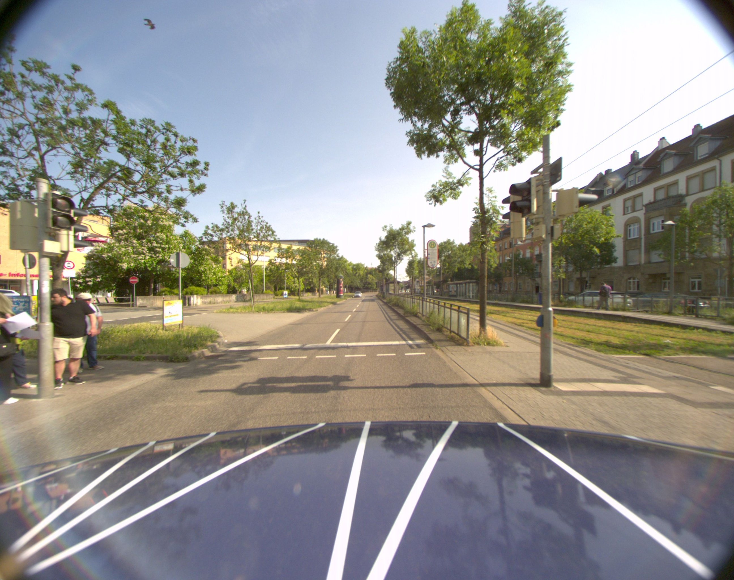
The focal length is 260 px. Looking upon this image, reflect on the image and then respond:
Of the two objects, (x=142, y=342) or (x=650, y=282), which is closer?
(x=142, y=342)

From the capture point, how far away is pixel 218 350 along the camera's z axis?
304 inches

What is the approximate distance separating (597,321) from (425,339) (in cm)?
1106

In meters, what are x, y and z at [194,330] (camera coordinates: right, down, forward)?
(-6.90, 1.51, 10.21)

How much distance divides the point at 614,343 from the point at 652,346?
0.83 metres

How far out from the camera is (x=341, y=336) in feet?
30.6

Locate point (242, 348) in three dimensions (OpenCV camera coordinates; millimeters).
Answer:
(-4036, 1771, 8281)

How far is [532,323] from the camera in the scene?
12835 mm

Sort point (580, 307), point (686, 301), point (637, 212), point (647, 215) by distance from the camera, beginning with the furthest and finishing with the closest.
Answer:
1. point (637, 212)
2. point (647, 215)
3. point (580, 307)
4. point (686, 301)

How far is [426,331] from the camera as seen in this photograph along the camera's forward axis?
9278 millimetres

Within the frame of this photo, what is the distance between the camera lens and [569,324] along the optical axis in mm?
12364

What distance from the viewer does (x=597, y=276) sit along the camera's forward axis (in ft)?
130

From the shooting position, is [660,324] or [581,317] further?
[581,317]

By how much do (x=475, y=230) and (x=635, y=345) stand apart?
6154 mm

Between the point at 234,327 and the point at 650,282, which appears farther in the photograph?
the point at 650,282

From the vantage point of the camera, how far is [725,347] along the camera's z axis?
7.28 meters

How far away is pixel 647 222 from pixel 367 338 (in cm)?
4214

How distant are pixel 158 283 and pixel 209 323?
17452mm

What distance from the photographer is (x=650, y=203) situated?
3092 cm

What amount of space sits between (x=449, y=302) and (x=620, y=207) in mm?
28456

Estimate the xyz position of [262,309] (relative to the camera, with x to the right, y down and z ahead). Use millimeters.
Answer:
(-7692, 1205, 18755)

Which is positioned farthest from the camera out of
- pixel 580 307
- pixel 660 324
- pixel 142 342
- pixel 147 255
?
pixel 147 255

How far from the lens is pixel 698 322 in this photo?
431 inches
